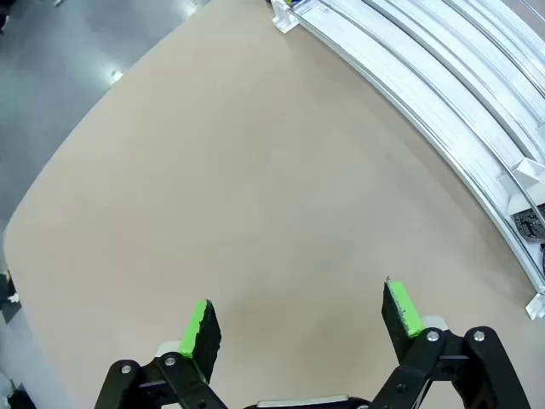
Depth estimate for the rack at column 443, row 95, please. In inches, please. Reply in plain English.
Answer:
From the viewpoint of this photo, the rack at column 443, row 95 is 8.9 in away.
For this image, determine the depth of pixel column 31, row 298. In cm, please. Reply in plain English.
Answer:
The camera sees pixel column 31, row 298 at a depth of 30.7 cm.
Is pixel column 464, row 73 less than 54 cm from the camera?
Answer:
yep
